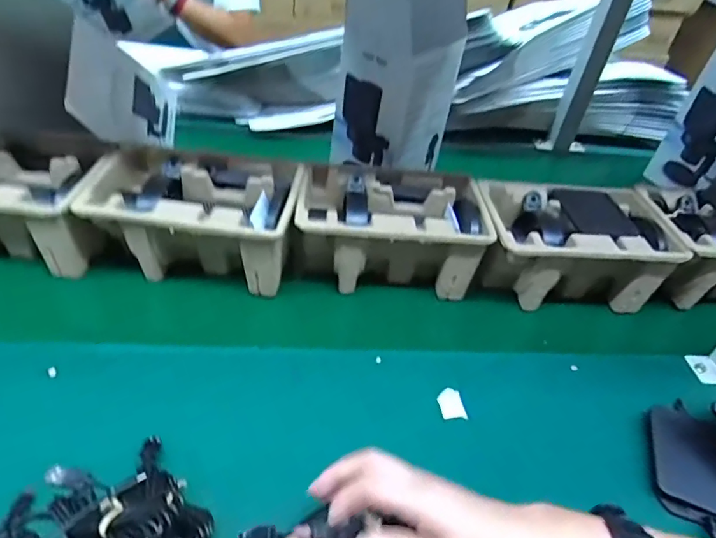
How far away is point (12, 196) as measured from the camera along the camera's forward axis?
0.52m

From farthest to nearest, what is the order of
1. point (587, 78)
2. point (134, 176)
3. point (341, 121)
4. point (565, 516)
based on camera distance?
point (587, 78) > point (341, 121) > point (134, 176) > point (565, 516)

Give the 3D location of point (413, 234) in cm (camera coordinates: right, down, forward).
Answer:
(6.1, -3.8, 54.4)

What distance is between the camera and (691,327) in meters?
0.64

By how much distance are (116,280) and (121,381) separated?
0.406 feet

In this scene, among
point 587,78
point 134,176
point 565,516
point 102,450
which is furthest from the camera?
point 587,78

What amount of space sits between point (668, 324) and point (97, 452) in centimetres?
70.4

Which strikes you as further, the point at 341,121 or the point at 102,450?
the point at 341,121

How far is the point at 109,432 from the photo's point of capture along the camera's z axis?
54.7cm

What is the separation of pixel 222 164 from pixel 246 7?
0.87 m

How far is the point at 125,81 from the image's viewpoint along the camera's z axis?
0.62 metres

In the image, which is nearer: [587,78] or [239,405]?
[239,405]

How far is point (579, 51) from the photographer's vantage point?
897mm

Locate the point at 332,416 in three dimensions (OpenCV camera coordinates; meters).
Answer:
(-0.030, 0.170, 0.569)

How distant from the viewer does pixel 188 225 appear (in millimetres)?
516

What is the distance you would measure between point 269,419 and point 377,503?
11.49 inches

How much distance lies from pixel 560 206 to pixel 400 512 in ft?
1.50

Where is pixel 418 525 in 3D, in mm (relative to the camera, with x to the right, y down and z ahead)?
(38, 158, 305)

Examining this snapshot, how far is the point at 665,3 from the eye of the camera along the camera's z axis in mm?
2195

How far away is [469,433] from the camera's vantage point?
1.938ft

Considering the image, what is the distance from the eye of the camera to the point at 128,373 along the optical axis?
563 mm

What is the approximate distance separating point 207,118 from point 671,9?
2.28 metres

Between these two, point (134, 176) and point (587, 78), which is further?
point (587, 78)
